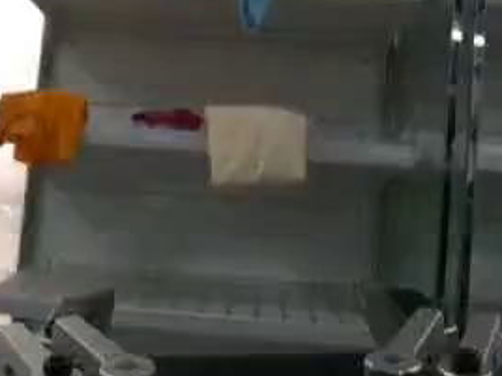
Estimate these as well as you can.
1. Before the grasp: does the cloth at 253,133 fit within a 0.1 metres grip aperture?
no
